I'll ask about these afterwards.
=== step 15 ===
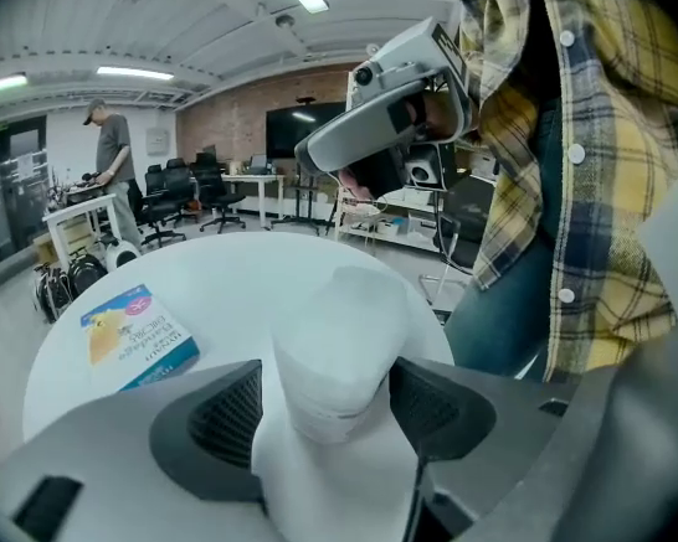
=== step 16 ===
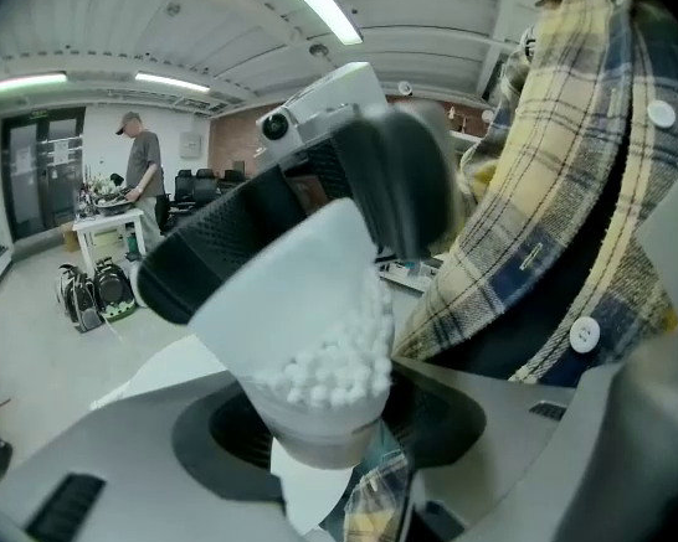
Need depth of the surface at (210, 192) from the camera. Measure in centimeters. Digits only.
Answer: 294.9
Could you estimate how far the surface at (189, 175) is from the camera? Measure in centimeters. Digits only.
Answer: 325.9
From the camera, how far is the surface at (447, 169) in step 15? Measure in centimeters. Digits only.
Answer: 16.0
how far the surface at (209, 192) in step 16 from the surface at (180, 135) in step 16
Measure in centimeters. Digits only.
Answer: 228.5
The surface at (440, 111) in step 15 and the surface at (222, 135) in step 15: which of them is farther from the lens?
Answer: surface at (222, 135) in step 15
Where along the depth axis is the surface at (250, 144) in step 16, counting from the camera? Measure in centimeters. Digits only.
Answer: 322.3
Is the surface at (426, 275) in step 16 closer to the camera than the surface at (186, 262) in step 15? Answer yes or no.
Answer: no
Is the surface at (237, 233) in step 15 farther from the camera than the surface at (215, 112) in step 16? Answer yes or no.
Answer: no
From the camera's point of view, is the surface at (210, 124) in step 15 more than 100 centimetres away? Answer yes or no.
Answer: yes
